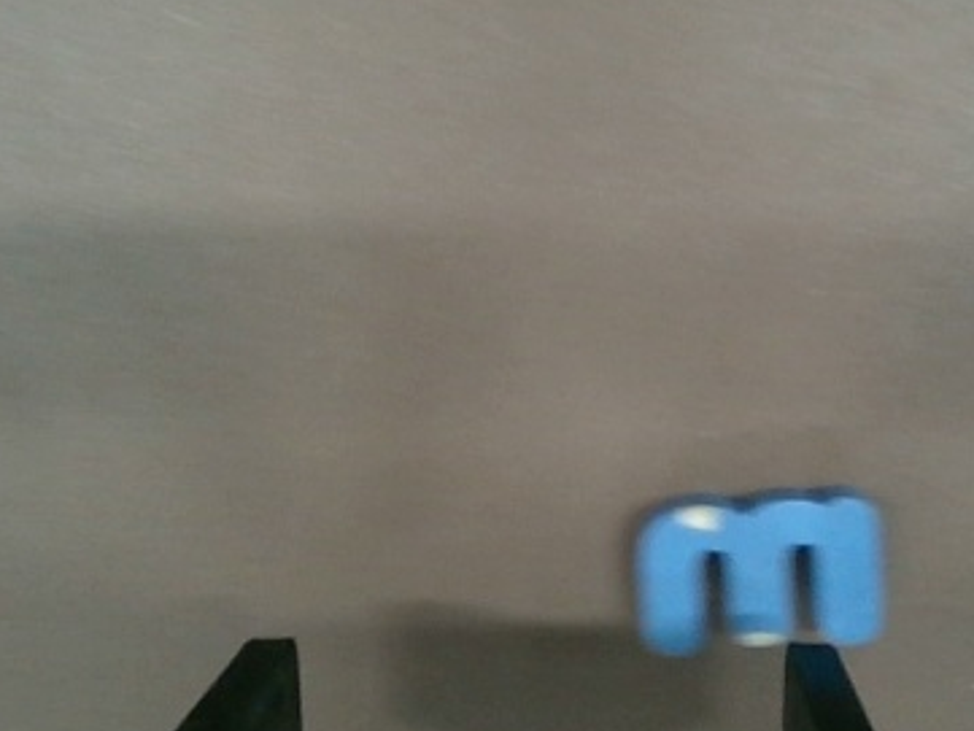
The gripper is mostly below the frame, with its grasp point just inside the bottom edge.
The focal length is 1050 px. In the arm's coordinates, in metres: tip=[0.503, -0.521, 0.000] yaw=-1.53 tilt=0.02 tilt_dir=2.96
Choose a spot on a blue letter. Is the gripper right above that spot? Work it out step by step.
Blue letter: pixel (762, 573)
Where the gripper would land: (542, 699)
Offset right in the image ≈ 0.035 m
Offset up in the image ≈ 0.024 m
Image right, in the arm's axes = (cos(yaw), sin(yaw)) = (cos(-1.53), sin(-1.53)) = (0.041, -0.999)
Image up, in the arm's axes = (-sin(yaw), cos(yaw)) = (0.999, 0.041)
Move = offset right × image right + offset up × image up = 0.035 × (0.041, -0.999) + 0.024 × (0.999, 0.041) = (0.025, -0.034) m
Target = tip + move = (0.503, -0.521) + (0.025, -0.034) = (0.528, -0.555) m
Distance to move = √(0.025² + (-0.034)²) = 0.042 m
Lined up (within 0.02 m)? 0.042 ≥ 0.02, so no
